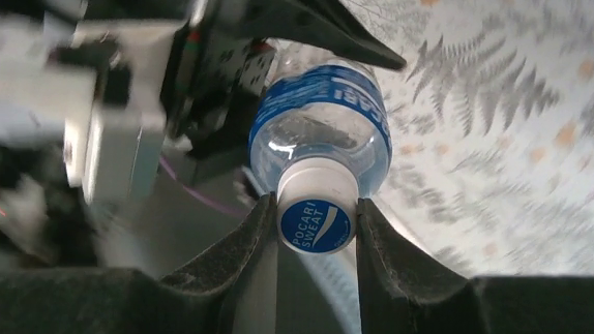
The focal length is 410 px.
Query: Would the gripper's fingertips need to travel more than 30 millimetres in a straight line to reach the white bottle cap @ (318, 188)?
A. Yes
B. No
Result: B. No
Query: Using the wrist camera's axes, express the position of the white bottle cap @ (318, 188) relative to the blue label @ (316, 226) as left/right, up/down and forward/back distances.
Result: Right: 1 millimetre; up: 13 millimetres; back: 3 millimetres.
